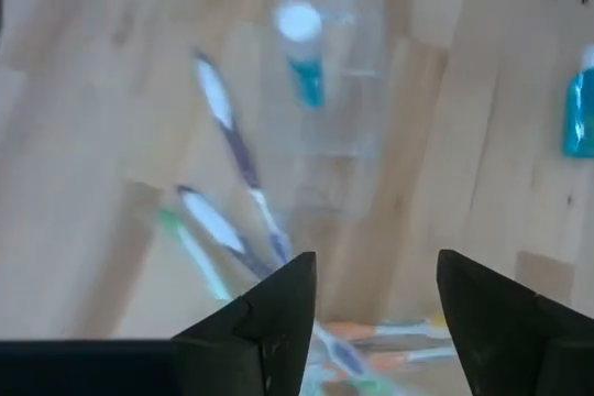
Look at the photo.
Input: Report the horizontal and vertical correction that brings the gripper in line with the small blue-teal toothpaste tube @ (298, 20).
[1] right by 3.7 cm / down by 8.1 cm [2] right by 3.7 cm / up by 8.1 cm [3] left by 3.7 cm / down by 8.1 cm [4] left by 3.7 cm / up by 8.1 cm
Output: [4] left by 3.7 cm / up by 8.1 cm
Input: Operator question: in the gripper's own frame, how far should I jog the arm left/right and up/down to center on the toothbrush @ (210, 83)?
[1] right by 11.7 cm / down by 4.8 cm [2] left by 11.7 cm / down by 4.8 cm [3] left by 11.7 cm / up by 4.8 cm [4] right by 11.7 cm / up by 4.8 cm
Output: [3] left by 11.7 cm / up by 4.8 cm
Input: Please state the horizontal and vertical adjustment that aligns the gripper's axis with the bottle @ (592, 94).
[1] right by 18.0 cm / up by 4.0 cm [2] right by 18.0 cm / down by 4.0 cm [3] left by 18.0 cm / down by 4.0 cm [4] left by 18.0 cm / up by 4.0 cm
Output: [1] right by 18.0 cm / up by 4.0 cm
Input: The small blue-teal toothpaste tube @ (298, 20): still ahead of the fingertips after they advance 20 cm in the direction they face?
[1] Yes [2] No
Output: [2] No
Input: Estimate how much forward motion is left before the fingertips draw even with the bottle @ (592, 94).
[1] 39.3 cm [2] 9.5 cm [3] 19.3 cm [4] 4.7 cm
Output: [3] 19.3 cm
